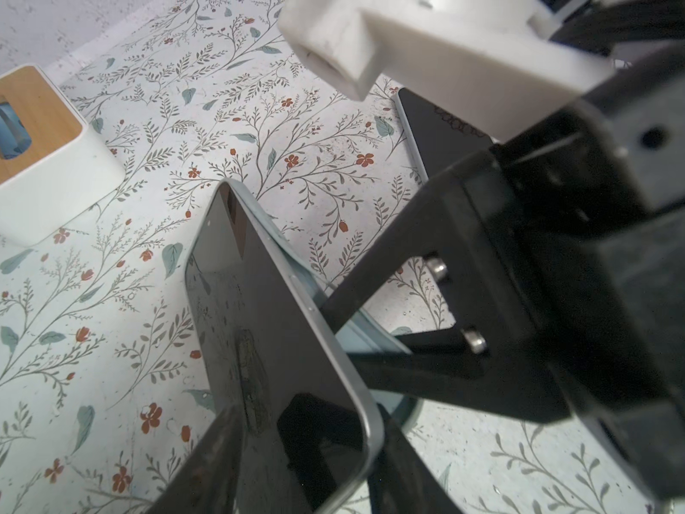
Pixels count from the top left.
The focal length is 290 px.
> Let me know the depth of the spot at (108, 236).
25.1 centimetres
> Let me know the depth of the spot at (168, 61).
38.0 centimetres
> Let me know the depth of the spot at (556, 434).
20.1 centimetres
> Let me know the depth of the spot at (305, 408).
11.0 centimetres
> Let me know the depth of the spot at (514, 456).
19.4 centimetres
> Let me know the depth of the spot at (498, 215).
7.5 centimetres
